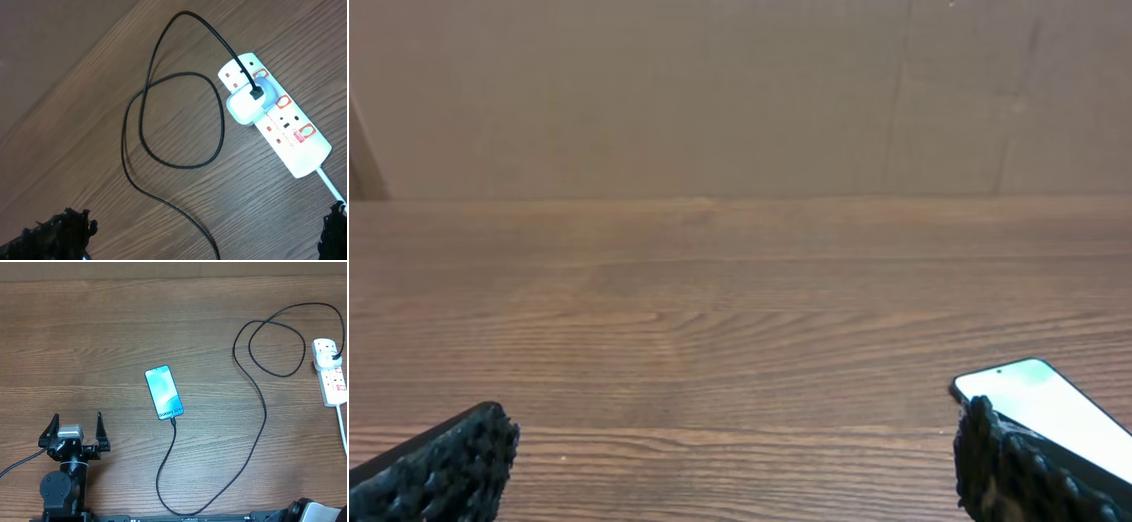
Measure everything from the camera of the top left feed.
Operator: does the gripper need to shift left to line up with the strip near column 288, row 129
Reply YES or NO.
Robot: NO.
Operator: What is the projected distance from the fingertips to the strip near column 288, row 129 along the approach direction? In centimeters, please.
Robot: 24.7 centimeters.
